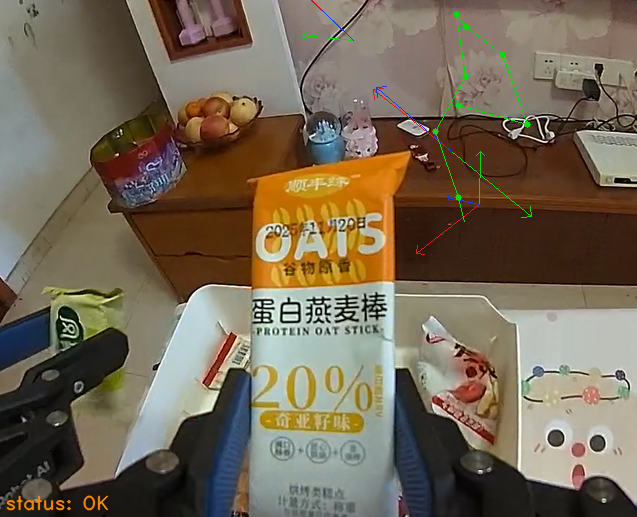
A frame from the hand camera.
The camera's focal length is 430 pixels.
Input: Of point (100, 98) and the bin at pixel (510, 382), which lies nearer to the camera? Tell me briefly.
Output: The bin at pixel (510, 382) is closest.
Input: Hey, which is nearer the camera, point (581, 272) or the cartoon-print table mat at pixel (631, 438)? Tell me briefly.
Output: The nearer one is the cartoon-print table mat at pixel (631, 438).
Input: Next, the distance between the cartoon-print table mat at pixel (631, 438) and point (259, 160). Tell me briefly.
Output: My estimate is 1015 mm.
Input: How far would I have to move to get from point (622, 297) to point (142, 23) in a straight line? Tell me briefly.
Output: About 1732 mm apart.
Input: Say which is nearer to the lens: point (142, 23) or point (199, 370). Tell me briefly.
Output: Point (199, 370) sits closer.
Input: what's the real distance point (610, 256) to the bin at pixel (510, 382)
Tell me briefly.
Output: roughly 1025 mm
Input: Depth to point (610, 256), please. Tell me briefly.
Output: That's 1051 mm.
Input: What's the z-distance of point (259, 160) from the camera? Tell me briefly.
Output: It's 1102 mm away.
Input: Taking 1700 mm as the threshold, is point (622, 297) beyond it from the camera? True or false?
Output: false
